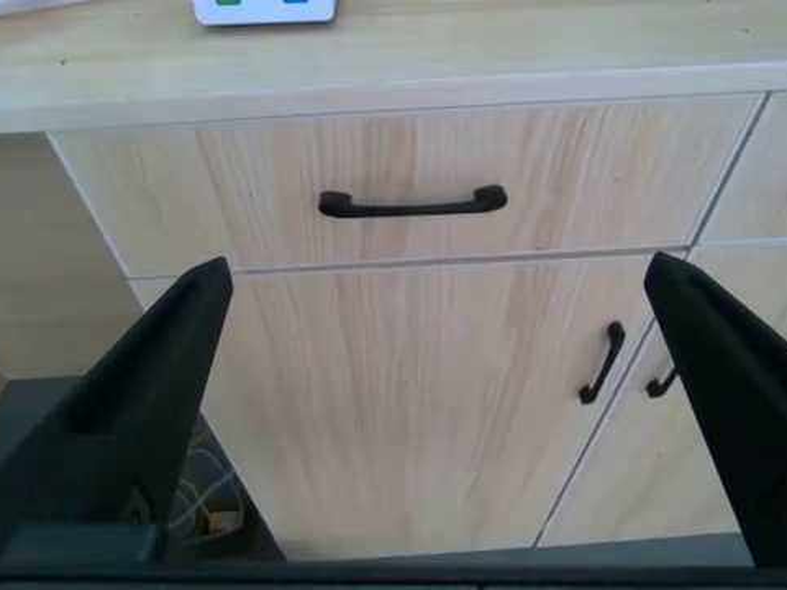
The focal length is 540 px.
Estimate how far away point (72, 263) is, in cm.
92.9
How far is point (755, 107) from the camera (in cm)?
35.6
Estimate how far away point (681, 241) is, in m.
0.457
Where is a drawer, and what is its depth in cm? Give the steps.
Location: (202, 190)
Opposite edges: (90, 205), (723, 166)
Apparent size = √((723 - 90)² + (205 - 166)²) = 634 px
Real size ≈ 45.0 cm
Depth = focal length · real size / apparent size = 540 · 45.0 / 634 = 38.3 cm
